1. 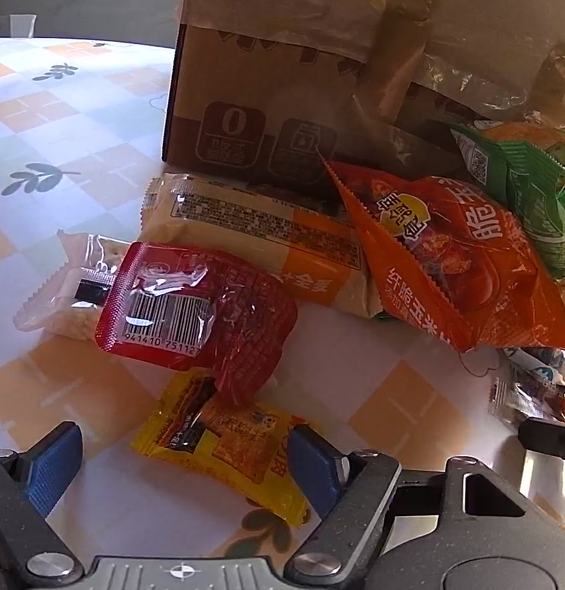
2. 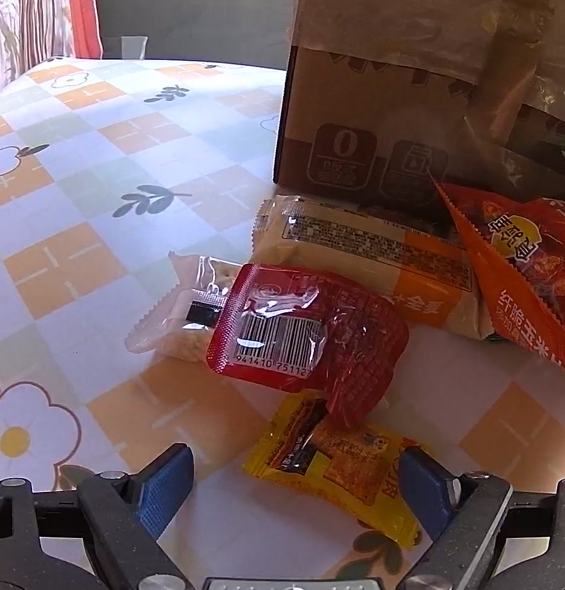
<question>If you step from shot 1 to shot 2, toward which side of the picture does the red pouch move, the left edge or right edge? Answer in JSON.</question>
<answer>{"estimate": "right edge"}</answer>
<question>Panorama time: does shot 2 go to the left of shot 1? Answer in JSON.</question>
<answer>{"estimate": "yes"}</answer>
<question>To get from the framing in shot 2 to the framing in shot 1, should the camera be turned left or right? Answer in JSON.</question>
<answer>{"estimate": "right"}</answer>
